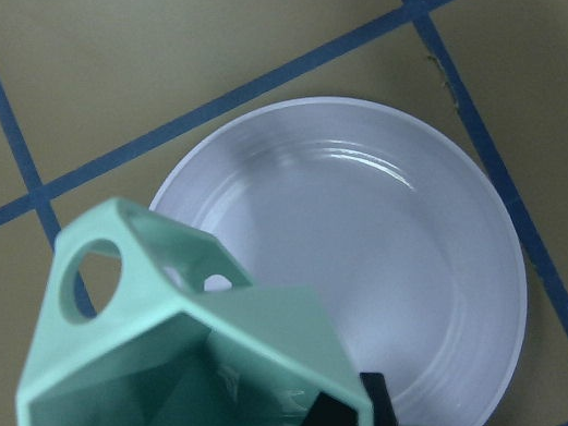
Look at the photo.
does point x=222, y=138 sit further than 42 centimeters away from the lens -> no
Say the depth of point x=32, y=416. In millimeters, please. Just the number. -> 113
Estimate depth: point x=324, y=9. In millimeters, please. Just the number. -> 284
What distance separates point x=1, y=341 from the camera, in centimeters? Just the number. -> 30
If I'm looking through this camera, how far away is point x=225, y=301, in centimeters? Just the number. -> 12
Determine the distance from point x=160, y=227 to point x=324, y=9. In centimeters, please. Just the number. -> 18
